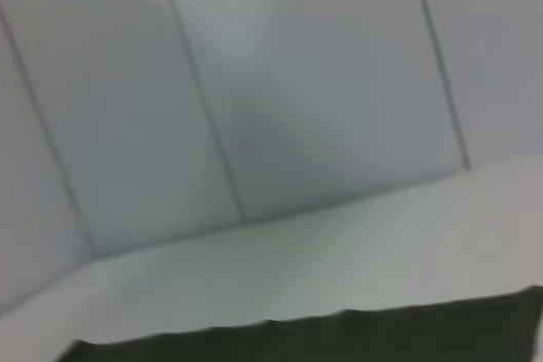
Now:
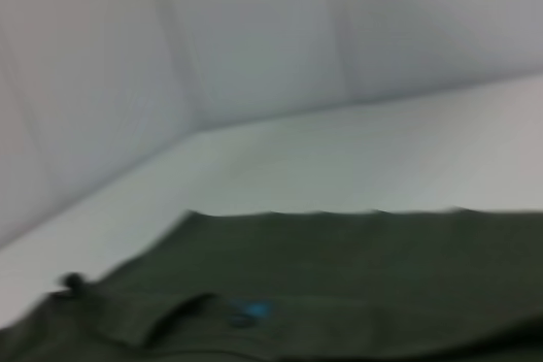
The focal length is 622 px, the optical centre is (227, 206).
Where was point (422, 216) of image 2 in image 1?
[312, 321]
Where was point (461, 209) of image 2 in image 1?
[349, 311]
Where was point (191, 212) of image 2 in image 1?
[77, 343]
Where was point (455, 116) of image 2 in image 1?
[334, 228]
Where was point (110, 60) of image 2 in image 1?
out of view
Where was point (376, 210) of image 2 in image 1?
[268, 320]
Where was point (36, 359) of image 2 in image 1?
out of view
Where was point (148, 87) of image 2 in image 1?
[32, 219]
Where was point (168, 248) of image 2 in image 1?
out of view
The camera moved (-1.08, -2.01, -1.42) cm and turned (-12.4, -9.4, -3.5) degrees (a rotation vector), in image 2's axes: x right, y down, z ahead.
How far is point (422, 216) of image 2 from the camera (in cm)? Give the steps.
In image 1: (312, 321)
Lens distortion: small
Without the rotation = (312, 321) rotated by (12.4, 9.4, 3.5) degrees = (414, 195)
Shift in y = 195 - 216 = -21 px
Pixels from centre = 195 - 206 = -11 px
Depth = (focal length × move down - pixels from centre × move ahead) / shift = (622 × (-2.01) - (-11) × (-1.42)) / (-21) = (-1250.22 - 15.62) / (-21) = -1265.84 / (-21) = 60.3 cm
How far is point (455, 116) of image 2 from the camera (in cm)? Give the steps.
In image 1: (334, 228)
Lens distortion: small
Without the rotation = (334, 228) rotated by (12.4, 9.4, 3.5) degrees = (449, 100)
Shift in y = 100 - 116 = -16 px
Pixels from centre = 100 - 206 = -106 px
Depth = (focal length × move down - pixels from centre × move ahead) / shift = (622 × (-2.01) - (-106) × (-1.42)) / (-16) = (-1250.22 - 150.52) / (-16) = -1400.74 / (-16) = 87.5 cm
